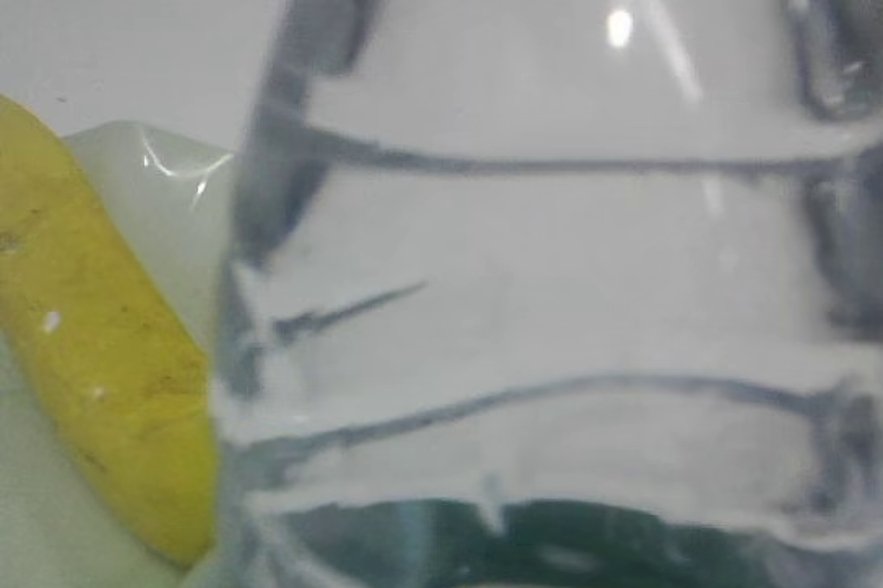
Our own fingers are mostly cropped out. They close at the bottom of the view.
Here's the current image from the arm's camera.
(1) How far away is the banana @ (114,366) from the hand's fingertips? (in cm) Use a full sentence.
Solution: The banana @ (114,366) lies roughly 12.8 cm from the fingertips.
